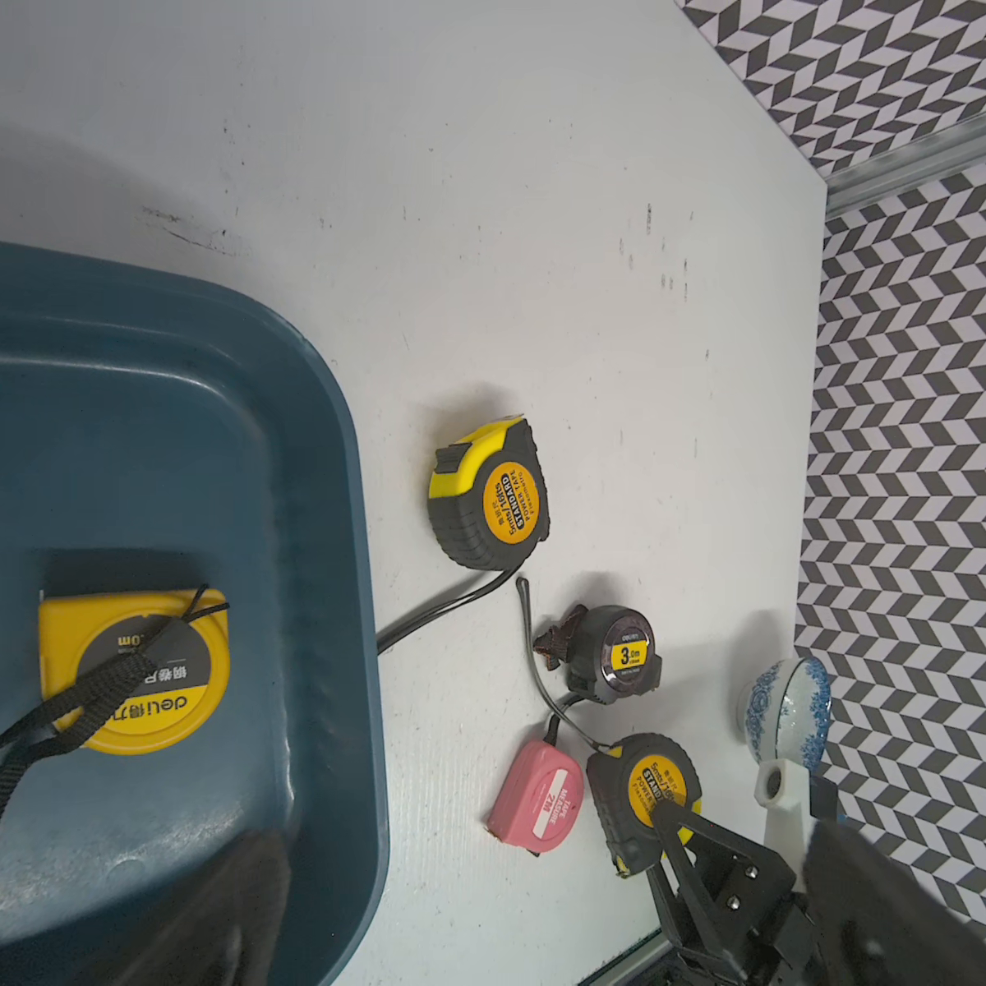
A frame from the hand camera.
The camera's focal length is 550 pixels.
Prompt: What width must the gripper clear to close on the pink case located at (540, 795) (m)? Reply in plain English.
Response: The pink case located at (540, 795) has a width of 0.053 m.

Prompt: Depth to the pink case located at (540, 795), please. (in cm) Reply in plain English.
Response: The pink case located at (540, 795) is at a depth of 34.7 cm.

